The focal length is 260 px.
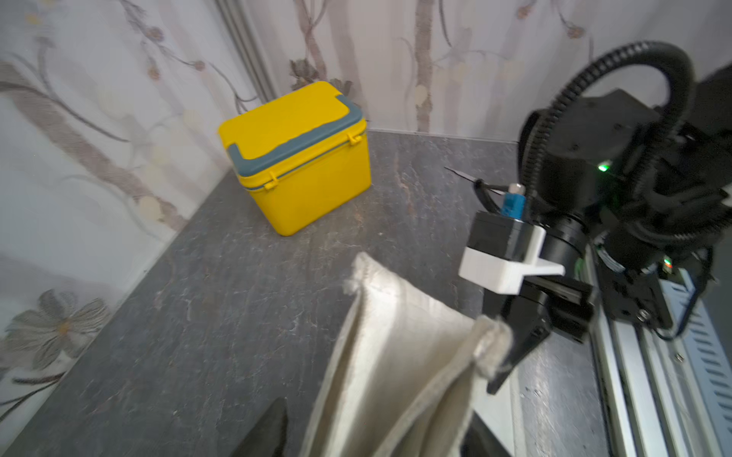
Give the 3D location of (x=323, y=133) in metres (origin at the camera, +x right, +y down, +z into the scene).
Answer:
(-0.071, -0.123, 0.365)

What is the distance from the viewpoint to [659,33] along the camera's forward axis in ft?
1.214

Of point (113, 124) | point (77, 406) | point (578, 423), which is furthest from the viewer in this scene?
point (113, 124)

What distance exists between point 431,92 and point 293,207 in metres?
0.351

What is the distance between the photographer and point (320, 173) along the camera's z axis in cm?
38.7

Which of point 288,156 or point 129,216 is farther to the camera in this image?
point 129,216

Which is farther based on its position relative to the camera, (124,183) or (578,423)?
(124,183)

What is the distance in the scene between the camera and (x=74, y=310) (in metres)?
0.399

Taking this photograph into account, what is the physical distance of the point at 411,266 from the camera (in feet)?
1.269

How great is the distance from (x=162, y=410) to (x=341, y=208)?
35.0 cm

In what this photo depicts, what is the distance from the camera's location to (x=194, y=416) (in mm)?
316

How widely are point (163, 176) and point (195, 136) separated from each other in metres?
0.098

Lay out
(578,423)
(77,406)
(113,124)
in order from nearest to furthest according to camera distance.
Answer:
1. (578,423)
2. (77,406)
3. (113,124)

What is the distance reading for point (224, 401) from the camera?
1.053 feet

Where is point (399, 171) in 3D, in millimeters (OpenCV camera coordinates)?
(52, -95, 486)

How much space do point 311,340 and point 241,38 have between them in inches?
22.84

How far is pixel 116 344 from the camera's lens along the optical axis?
0.370 metres

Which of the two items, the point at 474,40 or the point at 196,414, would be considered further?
the point at 474,40

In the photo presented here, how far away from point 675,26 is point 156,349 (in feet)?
2.797

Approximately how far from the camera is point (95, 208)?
391 mm

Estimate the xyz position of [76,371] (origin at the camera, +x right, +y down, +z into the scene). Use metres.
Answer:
(-0.412, 0.191, 0.355)

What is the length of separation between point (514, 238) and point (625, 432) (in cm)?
31.0

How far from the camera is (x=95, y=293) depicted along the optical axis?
413 millimetres
